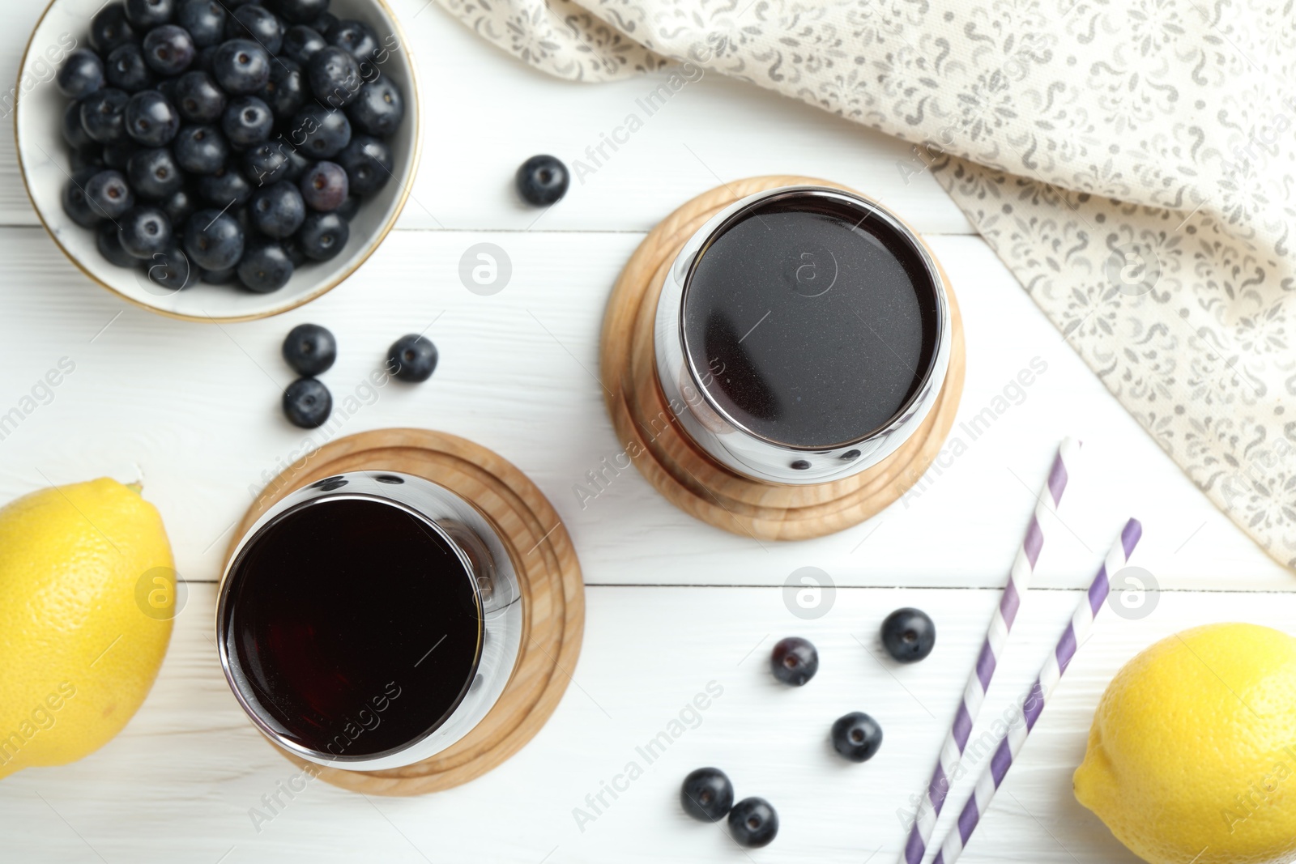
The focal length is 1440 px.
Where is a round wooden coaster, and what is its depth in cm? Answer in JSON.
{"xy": [535, 585], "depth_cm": 41.0}
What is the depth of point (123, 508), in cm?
40.6
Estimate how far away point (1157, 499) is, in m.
0.436
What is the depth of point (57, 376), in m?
0.432
